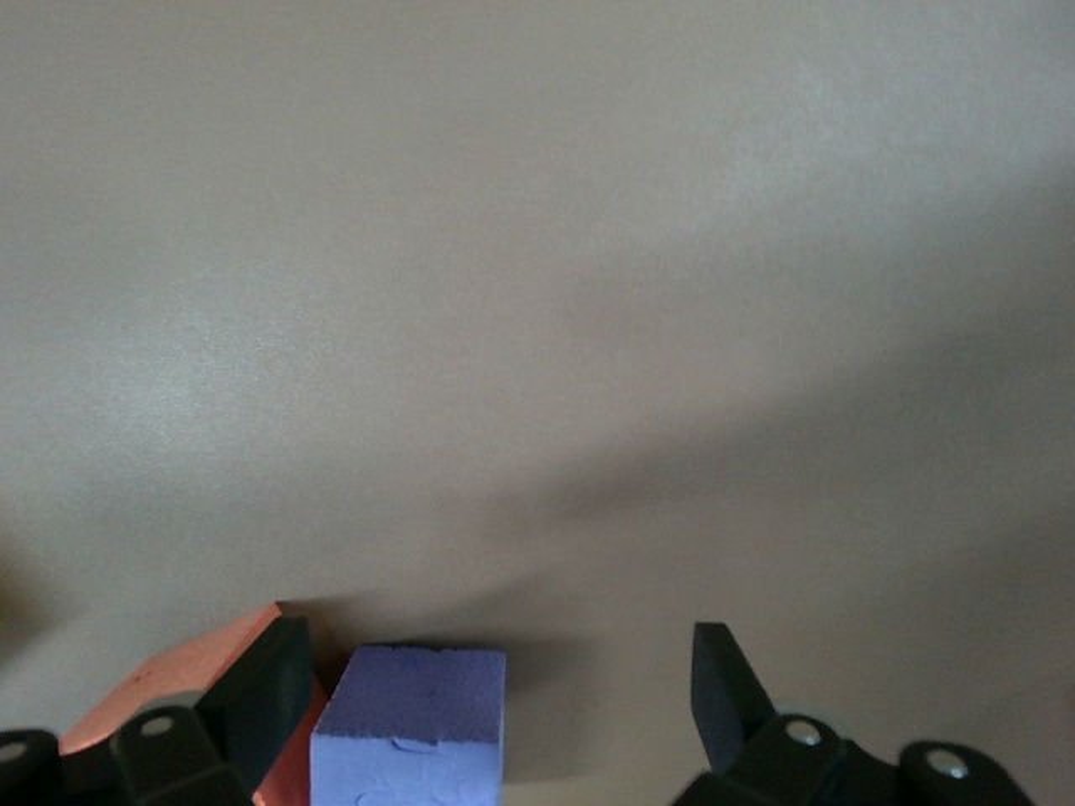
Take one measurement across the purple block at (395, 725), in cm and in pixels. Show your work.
Physical size ~ 5.9 cm
Endpoints: (316, 725), (504, 725)
Size in pixels = 504 - 316 = 188 px
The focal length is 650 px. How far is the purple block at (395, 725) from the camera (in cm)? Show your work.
Distance from the camera = focal length * physical size / size in pixels = 650 * 5.9 / 188 = 20.4 cm
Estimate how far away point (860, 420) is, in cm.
24.6
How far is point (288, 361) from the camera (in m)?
0.240
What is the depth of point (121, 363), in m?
0.240
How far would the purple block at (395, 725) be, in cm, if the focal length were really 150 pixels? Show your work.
Distance from the camera = focal length * physical size / size in pixels = 150 * 5.9 / 188 = 4.7 cm
